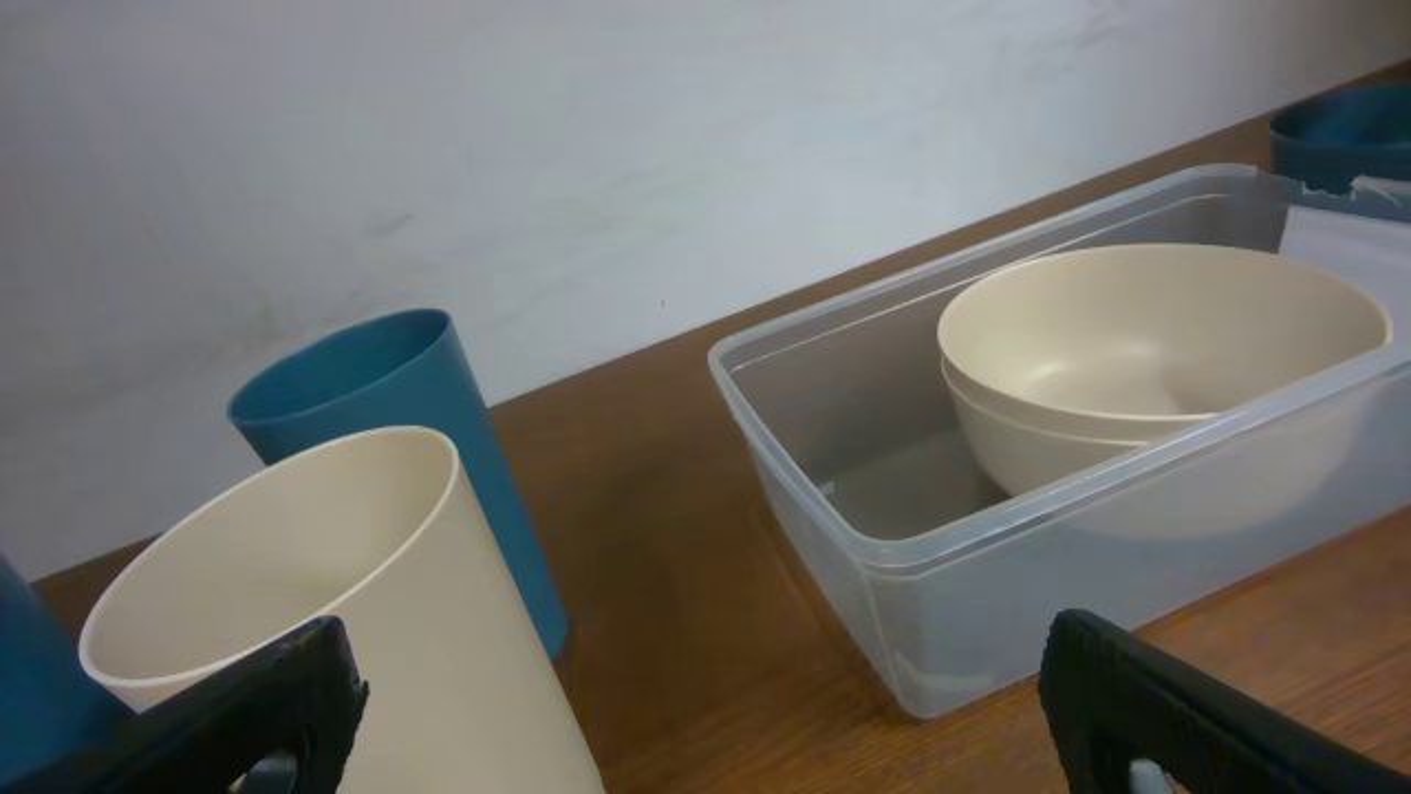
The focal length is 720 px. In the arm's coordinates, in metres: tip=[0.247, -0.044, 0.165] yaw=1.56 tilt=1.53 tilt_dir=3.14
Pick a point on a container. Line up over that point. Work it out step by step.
Container: at (885, 561)
Where the gripper would land: below the image
Offset right in the image ≈ 0.035 m
Offset up in the image ≈ 0.108 m
Image right, in the arm's axes = (cos(yaw), sin(yaw)) = (cos(1.56), sin(1.56)) = (0.011, 1.000)
Image up, in the arm's axes = (-sin(yaw), cos(yaw)) = (-1.000, 0.011)
Move = offset right × image right + offset up × image up = 0.035 × (0.011, 1.000) + 0.108 × (-1.000, 0.011) = (-0.108, 0.036) m
Target = tip + move = (0.247, -0.044) + (-0.108, 0.036) = (0.139, -0.008) m
Distance to move = √((-0.108)² + 0.036²) = 0.114 m
Already lined up (within 0.02 m)? 0.114 ≥ 0.02, so no
